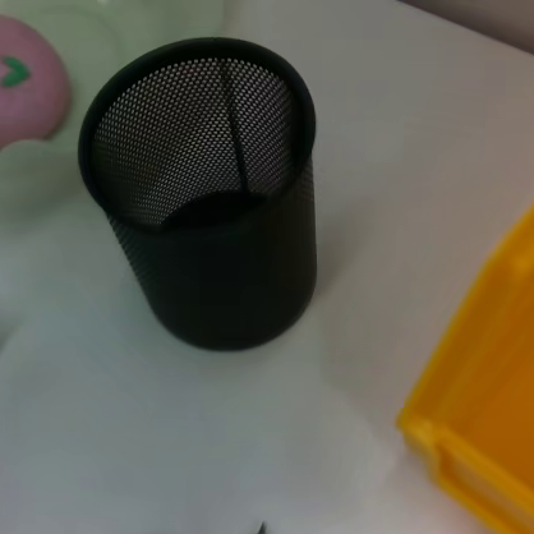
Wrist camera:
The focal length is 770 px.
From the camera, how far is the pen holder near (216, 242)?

0.260 m

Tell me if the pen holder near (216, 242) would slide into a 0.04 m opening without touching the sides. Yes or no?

No

